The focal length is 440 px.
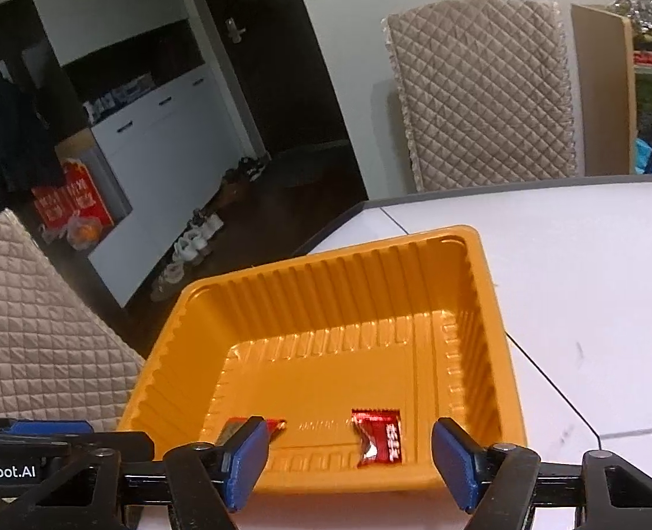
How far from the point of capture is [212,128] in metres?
2.810

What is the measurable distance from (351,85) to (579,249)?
1.071m

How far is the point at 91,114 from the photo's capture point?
2.007 meters

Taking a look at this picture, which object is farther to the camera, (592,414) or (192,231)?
(192,231)

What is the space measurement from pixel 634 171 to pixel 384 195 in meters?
0.856

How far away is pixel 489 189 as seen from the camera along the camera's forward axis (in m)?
0.520

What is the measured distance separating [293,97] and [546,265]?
285.2 centimetres

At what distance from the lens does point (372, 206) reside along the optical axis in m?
0.572

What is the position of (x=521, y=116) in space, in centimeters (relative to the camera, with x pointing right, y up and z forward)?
(47.4, 38.2, 97.2)

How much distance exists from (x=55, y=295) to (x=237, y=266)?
1.414 metres

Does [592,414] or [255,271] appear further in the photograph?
[255,271]

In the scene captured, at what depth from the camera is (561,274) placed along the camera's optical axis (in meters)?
0.363

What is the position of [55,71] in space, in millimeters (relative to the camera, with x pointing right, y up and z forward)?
(-1301, 972, 1682)

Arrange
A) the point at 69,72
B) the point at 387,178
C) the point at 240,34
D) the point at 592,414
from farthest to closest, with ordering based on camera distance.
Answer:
the point at 240,34
the point at 69,72
the point at 387,178
the point at 592,414

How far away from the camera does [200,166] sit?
2677 millimetres

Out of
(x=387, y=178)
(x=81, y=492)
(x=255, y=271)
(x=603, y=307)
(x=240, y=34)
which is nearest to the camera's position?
(x=81, y=492)

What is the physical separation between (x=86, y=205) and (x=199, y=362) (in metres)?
2.013

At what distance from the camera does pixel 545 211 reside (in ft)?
1.472

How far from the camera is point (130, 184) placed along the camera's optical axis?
2.113m

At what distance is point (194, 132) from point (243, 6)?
3.179ft

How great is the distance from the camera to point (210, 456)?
0.290 feet

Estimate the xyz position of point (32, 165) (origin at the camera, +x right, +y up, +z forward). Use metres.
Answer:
(-1.396, 0.518, 1.720)

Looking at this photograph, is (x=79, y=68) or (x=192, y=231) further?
(x=192, y=231)
